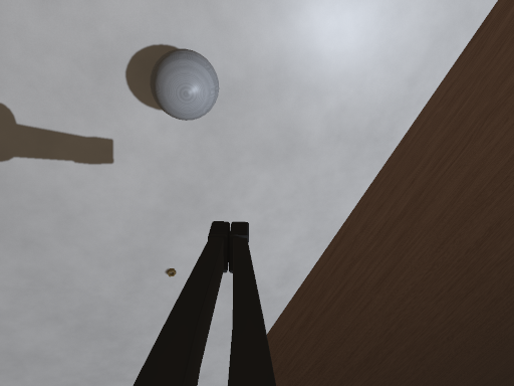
Compared with the fingertips, the point at [140, 127] sits off to the side by 9 cm left.
The approach-axis offset between the TCP and the ball near [184, 84] is 8 cm.
The gap between the jaw tips and the point at [71, 59] is about 21 cm.
